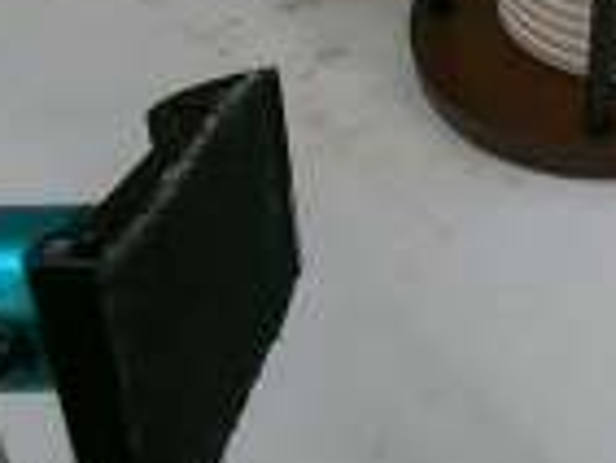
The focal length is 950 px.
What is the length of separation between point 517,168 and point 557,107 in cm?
1.8

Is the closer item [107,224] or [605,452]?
[107,224]

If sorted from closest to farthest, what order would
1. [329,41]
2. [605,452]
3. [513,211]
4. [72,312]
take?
[72,312], [605,452], [513,211], [329,41]

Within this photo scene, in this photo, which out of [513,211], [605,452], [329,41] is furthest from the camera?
[329,41]

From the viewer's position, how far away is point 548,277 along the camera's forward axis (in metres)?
0.208

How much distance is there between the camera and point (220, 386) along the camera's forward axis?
0.302 feet

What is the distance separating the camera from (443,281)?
0.214 meters

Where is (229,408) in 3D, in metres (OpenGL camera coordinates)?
(-0.007, -0.016, -0.094)

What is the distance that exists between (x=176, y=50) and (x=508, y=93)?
10.4cm

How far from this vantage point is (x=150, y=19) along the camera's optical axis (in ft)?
0.987

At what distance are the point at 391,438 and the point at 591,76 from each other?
0.297 ft

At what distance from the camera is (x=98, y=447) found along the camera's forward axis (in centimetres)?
8.0

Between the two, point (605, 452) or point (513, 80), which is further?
point (513, 80)

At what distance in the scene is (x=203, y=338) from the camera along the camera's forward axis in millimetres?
89

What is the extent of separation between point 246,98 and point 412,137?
0.147 meters

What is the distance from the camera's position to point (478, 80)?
239 millimetres

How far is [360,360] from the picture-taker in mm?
206

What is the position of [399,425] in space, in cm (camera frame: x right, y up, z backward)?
(1.9, -3.9, -19.4)

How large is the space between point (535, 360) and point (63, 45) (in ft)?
0.577

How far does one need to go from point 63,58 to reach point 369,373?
0.480 ft

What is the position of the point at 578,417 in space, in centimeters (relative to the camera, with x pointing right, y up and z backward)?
(5.4, -3.7, -18.5)

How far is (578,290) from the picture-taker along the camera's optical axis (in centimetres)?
20.4

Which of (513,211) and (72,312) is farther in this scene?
(513,211)
